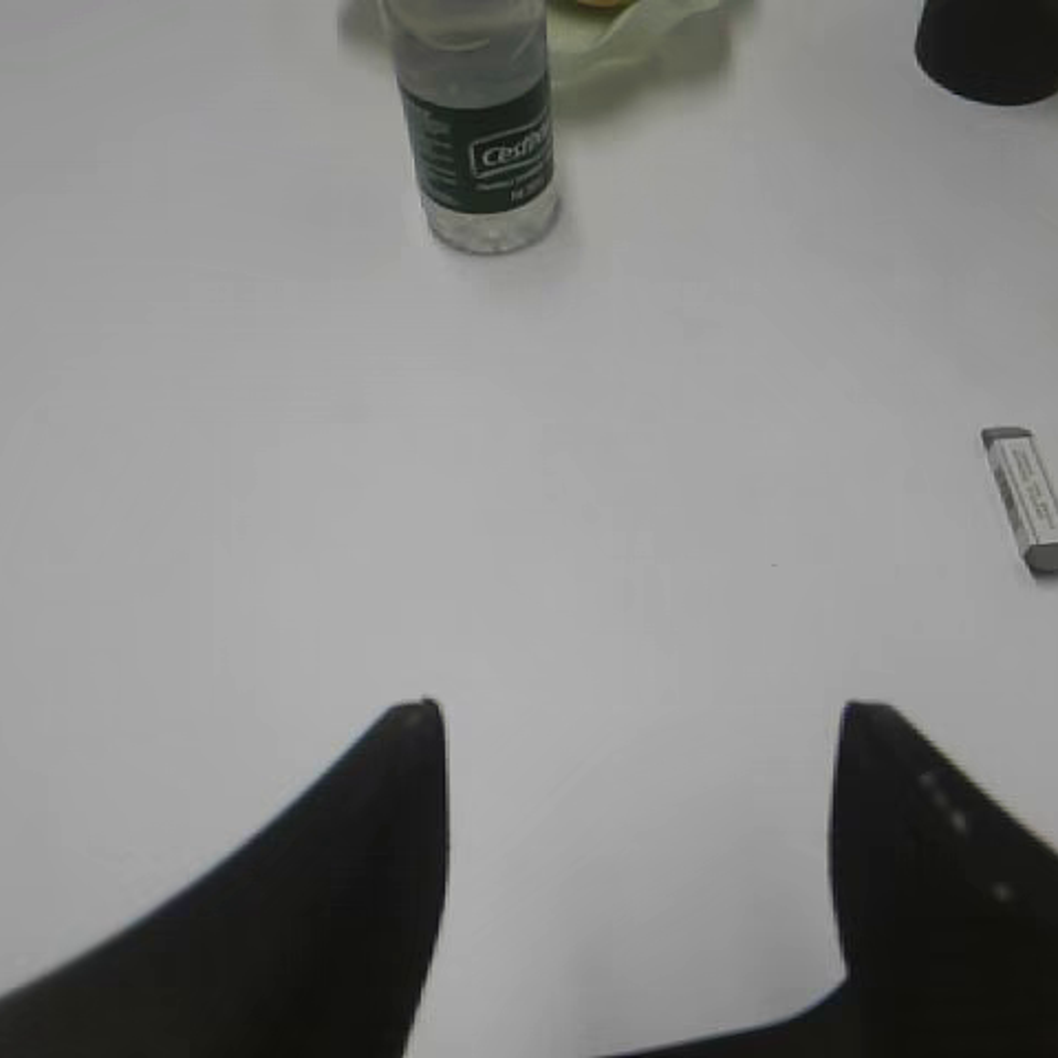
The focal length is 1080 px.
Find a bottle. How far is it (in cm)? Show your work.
Location: (472, 56)
Opposite edges: (409, 128), (550, 120)
Size in pixels = √((550 − 409)² + (128 − 120)²) = 141 px
True size ≈ 5.4 cm
Distance from the camera = focal length × true size / size in pixels = 1080 × 5.4 / 141 = 41.4 cm
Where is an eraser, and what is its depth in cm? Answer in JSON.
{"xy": [1017, 463], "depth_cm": 40.2}
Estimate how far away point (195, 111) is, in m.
0.514
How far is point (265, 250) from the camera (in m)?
0.466
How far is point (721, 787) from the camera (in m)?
0.342
